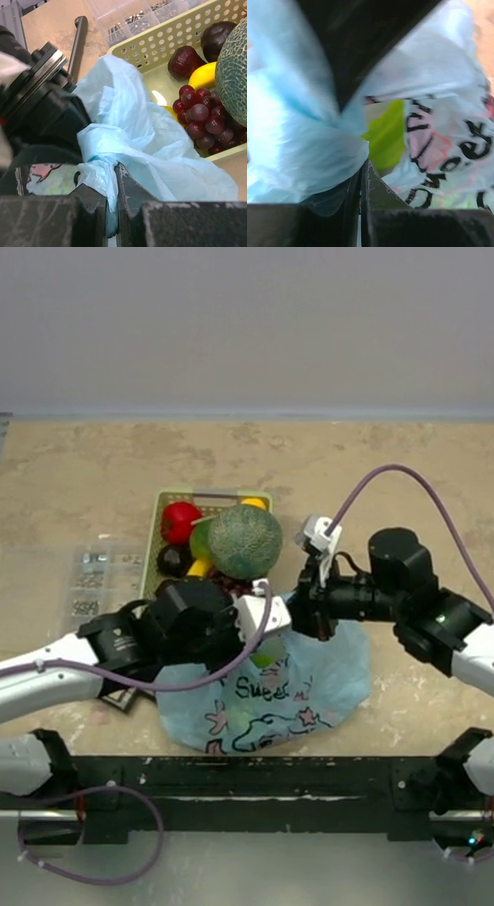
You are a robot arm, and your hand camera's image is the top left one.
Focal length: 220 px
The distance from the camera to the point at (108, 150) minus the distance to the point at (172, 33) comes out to -22 centimeters.
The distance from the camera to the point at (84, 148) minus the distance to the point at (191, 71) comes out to -21 centimeters.
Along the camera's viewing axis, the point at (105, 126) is 15 centimeters out.
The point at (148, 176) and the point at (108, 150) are 3 centimeters apart.
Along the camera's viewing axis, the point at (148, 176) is 14 centimeters out.
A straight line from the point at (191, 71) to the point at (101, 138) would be 26 centimeters long.
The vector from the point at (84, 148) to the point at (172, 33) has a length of 28 centimeters.
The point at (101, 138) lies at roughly 14 centimeters from the camera.
